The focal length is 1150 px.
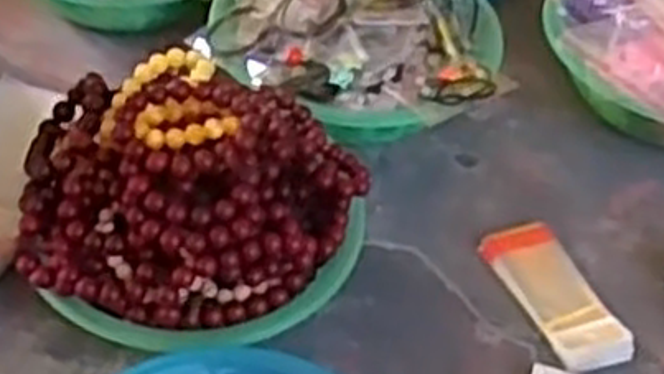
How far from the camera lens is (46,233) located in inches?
29.56

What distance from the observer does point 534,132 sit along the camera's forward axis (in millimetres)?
1004

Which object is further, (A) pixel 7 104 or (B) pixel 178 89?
(A) pixel 7 104

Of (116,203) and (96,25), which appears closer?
(116,203)

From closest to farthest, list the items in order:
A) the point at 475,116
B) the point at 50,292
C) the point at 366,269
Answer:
the point at 50,292
the point at 366,269
the point at 475,116

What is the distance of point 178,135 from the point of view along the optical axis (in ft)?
2.439

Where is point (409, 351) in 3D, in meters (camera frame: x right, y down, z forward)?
(0.054, 0.116, 0.826)

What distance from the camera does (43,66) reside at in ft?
3.371

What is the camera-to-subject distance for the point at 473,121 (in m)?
1.010

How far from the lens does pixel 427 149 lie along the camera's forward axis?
98.6 centimetres

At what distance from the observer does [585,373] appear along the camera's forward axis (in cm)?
81.3

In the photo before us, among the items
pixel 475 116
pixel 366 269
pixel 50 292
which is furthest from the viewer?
pixel 475 116

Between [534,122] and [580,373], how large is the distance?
272 mm

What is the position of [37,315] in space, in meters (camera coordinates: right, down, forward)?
(-0.210, 0.092, 0.817)

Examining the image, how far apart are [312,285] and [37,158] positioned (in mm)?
211

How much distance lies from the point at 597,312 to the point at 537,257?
62mm

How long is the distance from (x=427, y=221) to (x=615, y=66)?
201 mm

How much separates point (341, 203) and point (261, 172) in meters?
0.074

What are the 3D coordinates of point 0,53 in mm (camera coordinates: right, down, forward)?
(-301, -121, 1028)

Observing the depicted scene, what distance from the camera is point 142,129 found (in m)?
0.746

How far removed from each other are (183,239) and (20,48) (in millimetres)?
410

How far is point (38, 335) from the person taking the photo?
805 millimetres

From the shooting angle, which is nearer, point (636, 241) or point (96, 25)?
point (636, 241)
